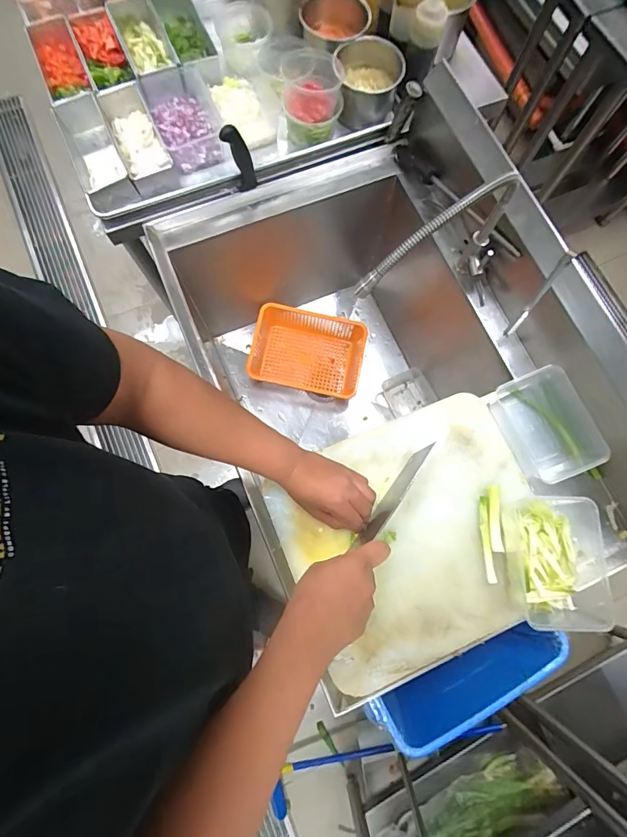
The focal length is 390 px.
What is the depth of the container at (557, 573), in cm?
55.9
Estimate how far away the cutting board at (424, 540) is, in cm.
58.4
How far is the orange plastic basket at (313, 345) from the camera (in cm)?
111.1
